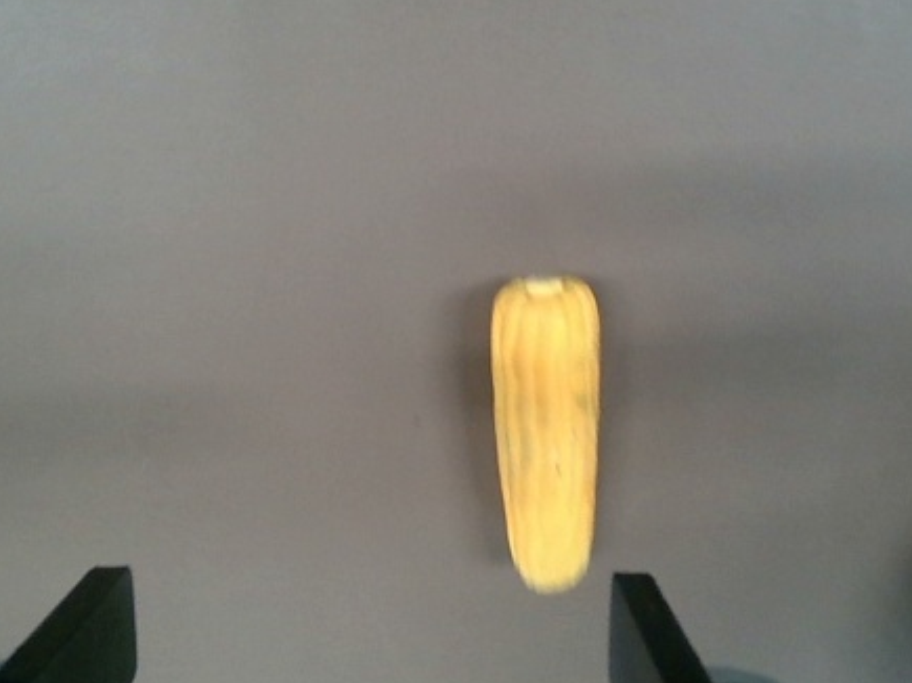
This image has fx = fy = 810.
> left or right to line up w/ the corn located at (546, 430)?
Right.
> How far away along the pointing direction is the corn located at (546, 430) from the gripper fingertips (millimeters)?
Approx. 199 mm.
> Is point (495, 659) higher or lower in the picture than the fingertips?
Lower.
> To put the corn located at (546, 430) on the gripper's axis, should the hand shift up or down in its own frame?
Down.
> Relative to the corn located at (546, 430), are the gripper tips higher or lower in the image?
Lower.
